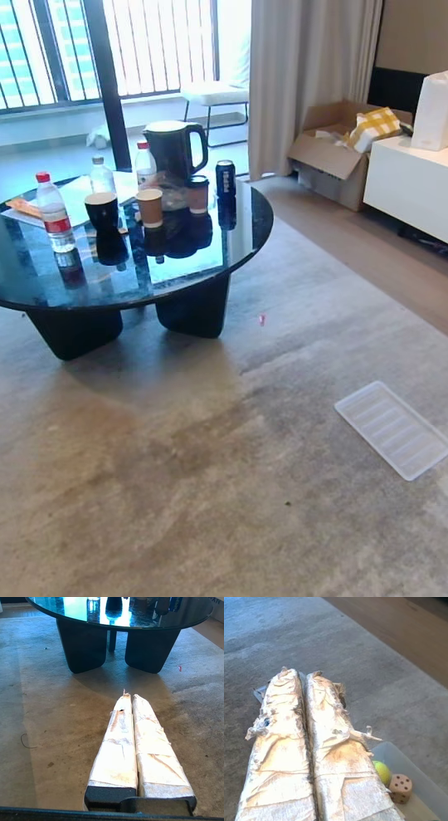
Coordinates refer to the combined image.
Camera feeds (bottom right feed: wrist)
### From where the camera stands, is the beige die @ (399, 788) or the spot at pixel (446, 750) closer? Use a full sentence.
Checking the beige die @ (399, 788) against the spot at pixel (446, 750), the one with less depth is the beige die @ (399, 788).

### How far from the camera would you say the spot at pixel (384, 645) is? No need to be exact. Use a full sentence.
The camera's distance to the spot at pixel (384, 645) comes out to 128 centimeters.

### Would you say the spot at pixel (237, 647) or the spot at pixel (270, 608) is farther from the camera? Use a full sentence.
Between the spot at pixel (237, 647) and the spot at pixel (270, 608), the one lying at greater depth is the spot at pixel (270, 608).

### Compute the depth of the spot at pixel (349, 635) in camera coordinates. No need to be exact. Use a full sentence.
The depth at the spot at pixel (349, 635) is 130 centimeters.

